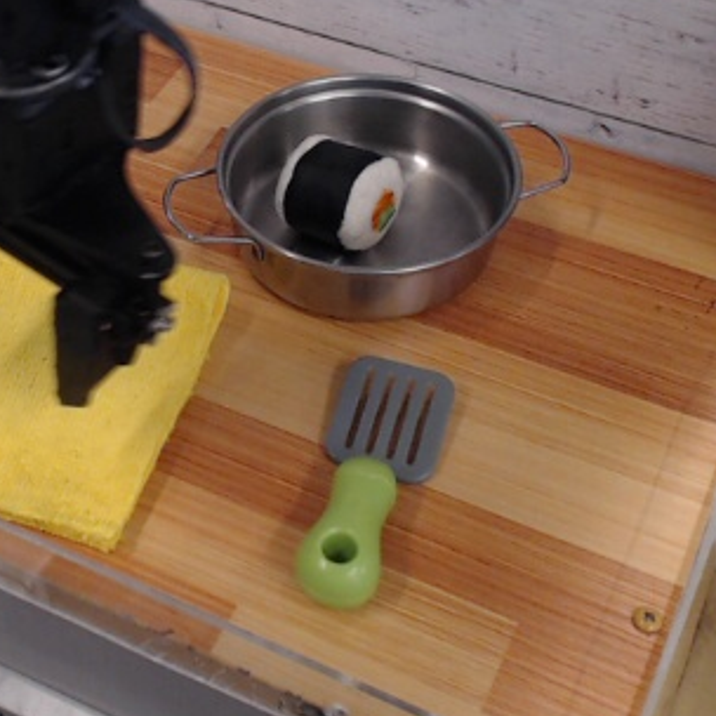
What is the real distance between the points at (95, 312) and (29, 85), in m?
0.065
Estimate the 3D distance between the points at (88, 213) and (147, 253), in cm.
2.0
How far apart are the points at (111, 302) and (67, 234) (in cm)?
2.2
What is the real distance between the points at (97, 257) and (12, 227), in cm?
2.9
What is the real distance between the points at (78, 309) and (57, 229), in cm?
2.2
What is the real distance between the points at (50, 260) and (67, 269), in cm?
0.6
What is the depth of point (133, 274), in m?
0.369
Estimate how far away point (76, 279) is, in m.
0.372
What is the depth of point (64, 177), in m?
0.368
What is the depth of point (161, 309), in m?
0.369
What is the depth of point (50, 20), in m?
0.325
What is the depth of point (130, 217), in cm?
36.3
